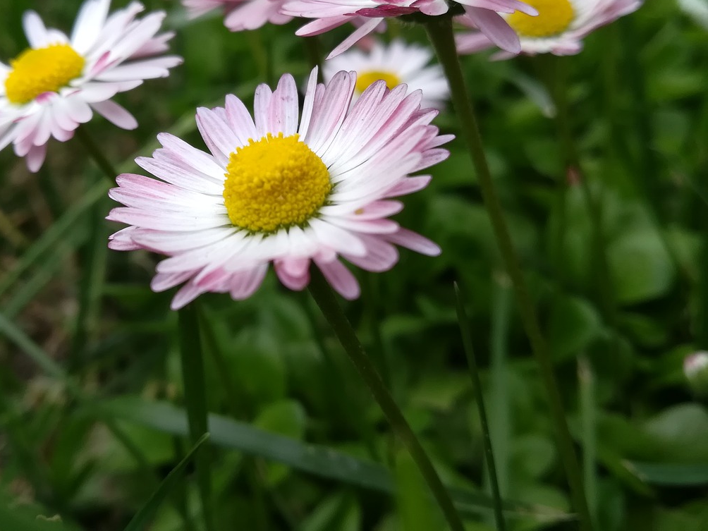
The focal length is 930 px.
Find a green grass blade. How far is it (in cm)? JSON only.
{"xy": [295, 454], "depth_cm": 9.7}
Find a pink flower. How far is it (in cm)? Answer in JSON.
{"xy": [281, 191], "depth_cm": 8.1}
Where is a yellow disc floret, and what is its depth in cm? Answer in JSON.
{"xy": [275, 183], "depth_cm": 8.1}
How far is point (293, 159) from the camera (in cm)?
8.2
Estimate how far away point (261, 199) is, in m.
0.08
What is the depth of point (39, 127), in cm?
10.1
